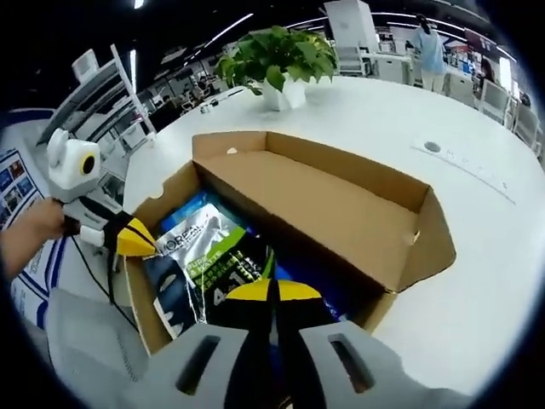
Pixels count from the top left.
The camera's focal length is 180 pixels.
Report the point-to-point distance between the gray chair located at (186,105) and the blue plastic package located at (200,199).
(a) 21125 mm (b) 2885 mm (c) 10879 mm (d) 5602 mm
(d) 5602 mm
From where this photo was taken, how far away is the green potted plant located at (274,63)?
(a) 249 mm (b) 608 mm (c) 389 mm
(c) 389 mm
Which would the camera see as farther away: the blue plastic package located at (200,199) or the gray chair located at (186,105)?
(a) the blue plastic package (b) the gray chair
(b) the gray chair
